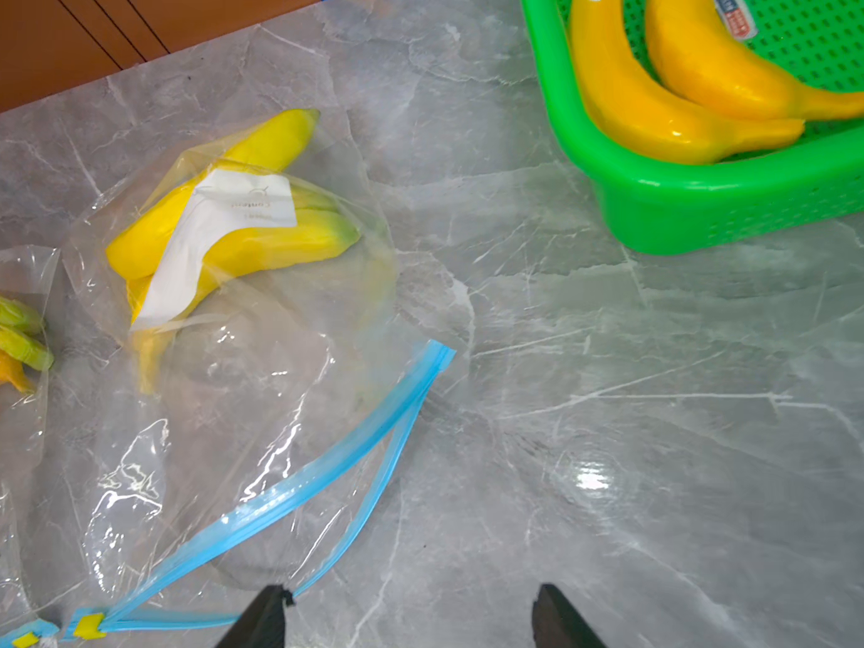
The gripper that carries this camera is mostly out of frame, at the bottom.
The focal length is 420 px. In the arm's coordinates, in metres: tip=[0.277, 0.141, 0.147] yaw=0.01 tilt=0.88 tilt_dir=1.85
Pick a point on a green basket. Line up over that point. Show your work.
Green basket: at (725, 207)
Going straight down, the gripper lands at: (491, 574)
Error right in the picture ≈ 0.104 m
Error up in the picture ≈ 0.120 m
Picture right, in the arm's axes = (cos(yaw), sin(yaw)) = (cos(0.01), sin(0.01)) = (1.000, 0.010)
Picture up, in the arm's axes = (-sin(yaw), cos(yaw)) = (-0.010, 1.000)
Move = error right × picture right + error up × picture up = 0.104 × (1.000, 0.010) + 0.120 × (-0.010, 1.000) = (0.103, 0.121) m
Goal = tip + move = (0.277, 0.141) + (0.103, 0.121) = (0.380, 0.262) m
Distance to move = √(0.103² + 0.121²) = 0.159 m
Lined up already (within 0.02 m)? 0.159 ≥ 0.02, so no
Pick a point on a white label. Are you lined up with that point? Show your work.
White label: at (237, 199)
Going straight down, the gripper lands at: (491, 574)
Error right in the picture ≈ -0.116 m
Error up in the picture ≈ 0.177 m
Picture right, in the arm's axes = (cos(yaw), sin(yaw)) = (cos(0.01), sin(0.01)) = (1.000, 0.010)
Picture up, in the arm's axes = (-sin(yaw), cos(yaw)) = (-0.010, 1.000)
Move = error right × picture right + error up × picture up = -0.116 × (1.000, 0.010) + 0.177 × (-0.010, 1.000) = (-0.118, 0.176) m
Goal = tip + move = (0.277, 0.141) + (-0.118, 0.176) = (0.159, 0.317) m
Distance to move = √((-0.118)² + 0.176²) = 0.212 m
Lined up (within 0.02 m)? 0.212 ≥ 0.02, so no
